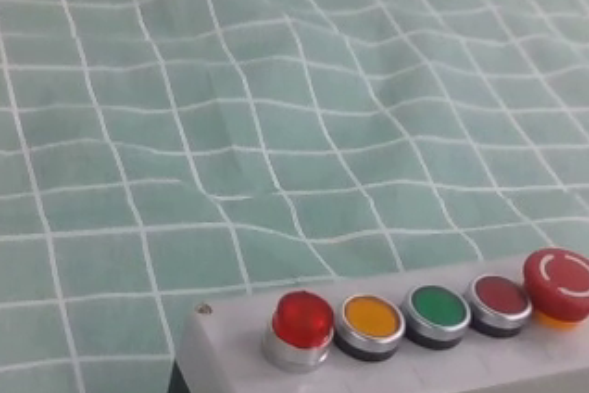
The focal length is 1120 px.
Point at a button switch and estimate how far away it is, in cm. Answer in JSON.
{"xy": [499, 304], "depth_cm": 48.5}
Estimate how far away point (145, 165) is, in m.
0.624
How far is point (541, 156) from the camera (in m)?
0.707
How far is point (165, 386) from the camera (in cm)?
51.5
